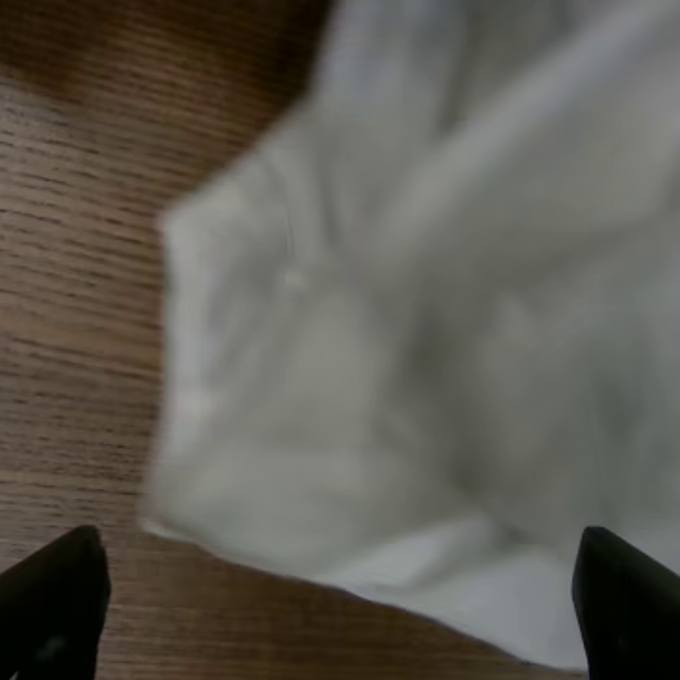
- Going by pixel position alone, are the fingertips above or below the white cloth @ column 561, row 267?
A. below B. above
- A.
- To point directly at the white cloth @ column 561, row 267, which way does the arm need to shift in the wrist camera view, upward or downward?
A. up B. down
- A.
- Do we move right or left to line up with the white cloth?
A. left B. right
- B.
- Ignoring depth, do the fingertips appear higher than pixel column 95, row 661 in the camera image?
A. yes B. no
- A.
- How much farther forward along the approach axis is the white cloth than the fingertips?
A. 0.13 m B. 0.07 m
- B.
